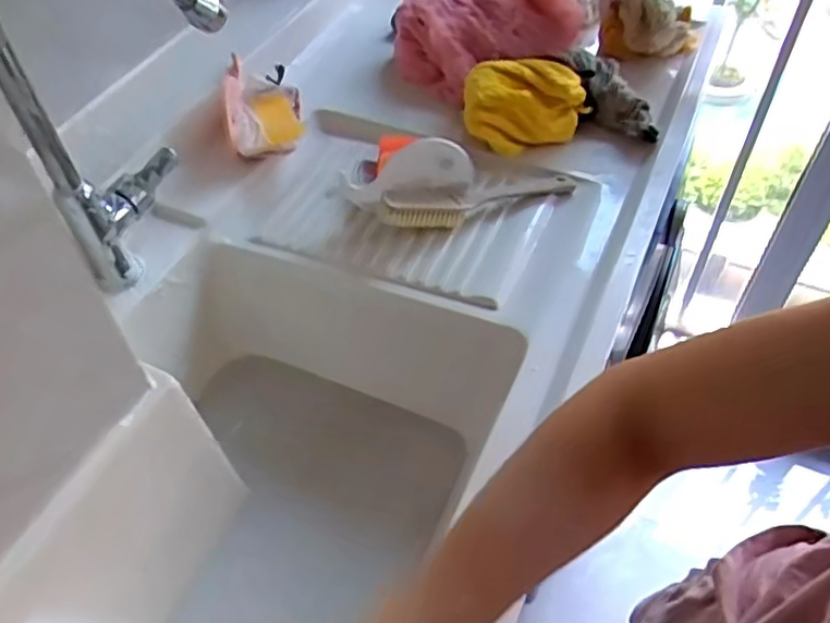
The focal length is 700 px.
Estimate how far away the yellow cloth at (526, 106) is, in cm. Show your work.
Edge pixels: (462, 110), (591, 110)
Real span: about 15.3 cm
Span in the image = 591 - 462 = 129 px
Distance = focal length * real span / span in the image = 700 * 15.3 / 129 = 83.0 cm
